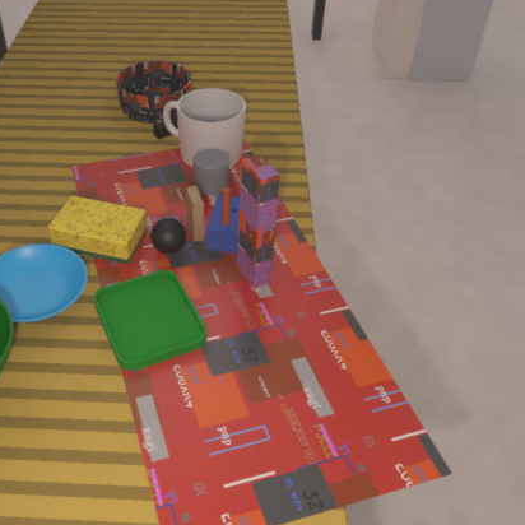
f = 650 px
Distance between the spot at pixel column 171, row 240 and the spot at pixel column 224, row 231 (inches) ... 2.5
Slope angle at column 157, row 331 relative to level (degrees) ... 0
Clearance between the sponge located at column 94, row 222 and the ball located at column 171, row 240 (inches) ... 0.6
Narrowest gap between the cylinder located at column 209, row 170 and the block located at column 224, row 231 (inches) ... 1.6
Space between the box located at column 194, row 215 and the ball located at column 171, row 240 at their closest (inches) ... 0.4
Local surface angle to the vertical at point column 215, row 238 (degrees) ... 0
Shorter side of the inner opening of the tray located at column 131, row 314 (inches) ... 3.5
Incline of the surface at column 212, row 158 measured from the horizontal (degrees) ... 0
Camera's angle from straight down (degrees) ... 47
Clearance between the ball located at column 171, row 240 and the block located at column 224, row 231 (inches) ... 0.9
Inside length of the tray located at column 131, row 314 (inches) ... 4.2
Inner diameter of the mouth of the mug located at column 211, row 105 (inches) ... 3.5
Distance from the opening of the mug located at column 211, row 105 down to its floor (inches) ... 2.9
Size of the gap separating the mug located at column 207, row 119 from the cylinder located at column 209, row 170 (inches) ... 0.3
